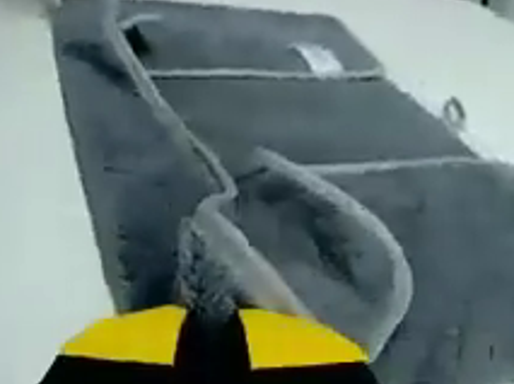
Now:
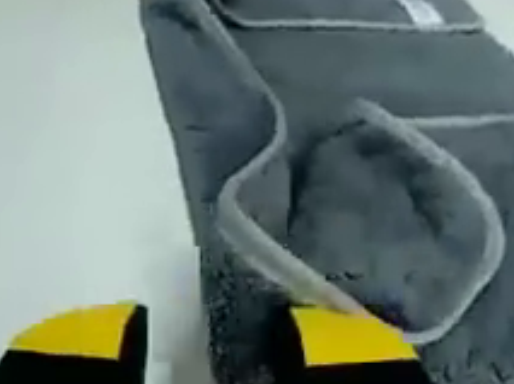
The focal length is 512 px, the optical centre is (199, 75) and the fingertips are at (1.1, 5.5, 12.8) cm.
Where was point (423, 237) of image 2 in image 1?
[332, 279]
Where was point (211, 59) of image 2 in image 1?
[129, 102]
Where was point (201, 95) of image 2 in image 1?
[117, 137]
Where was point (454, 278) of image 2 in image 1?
[366, 317]
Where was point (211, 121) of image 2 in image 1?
[128, 164]
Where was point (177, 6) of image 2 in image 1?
[96, 47]
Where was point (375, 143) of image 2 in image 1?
[276, 190]
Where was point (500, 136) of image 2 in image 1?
[402, 180]
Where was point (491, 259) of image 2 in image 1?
[400, 298]
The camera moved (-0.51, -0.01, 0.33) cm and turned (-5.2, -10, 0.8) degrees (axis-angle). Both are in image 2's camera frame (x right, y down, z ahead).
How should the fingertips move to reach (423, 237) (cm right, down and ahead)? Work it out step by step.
Match in image 1: (332, 279)
Lens distortion: too large to triangulate
Estimated depth ~ 18.8 cm
Right of the camera ~ 9.2 cm
Down from the camera ~ 6.6 cm
From the fingertips = (right, down, depth) - fingertips = (9.2, 6.6, 18.8) - (1.1, 5.5, 12.8) = (8.1, 1.1, 6.0) cm
Would the fingertips close on that exact spot? no
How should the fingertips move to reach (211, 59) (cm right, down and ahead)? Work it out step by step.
Match in image 1: (129, 102)
Lens distortion: small
With the camera's turn undone = (129, 102) rotated by (5.2, 10, -0.8) degrees = (219, 56)
Disparity in x = 219 - 211 = 8 px, too small to triangulate
Estimated depth ~ 29.5 cm
Right of the camera = (x - centre x) * depth / focal length = (211 - 199) * 29.5 / 512 = 0.7 cm
Down from the camera = (y - centre y) * depth / focal length = (59 - 75) * 29.5 / 512 = -0.9 cm
From the fingertips = (right, down, depth) - fingertips = (0.7, -0.9, 29.5) - (1.1, 5.5, 12.8) = (-0.4, -6.4, 16.7) cm
Would the fingertips close on that exact spot? no
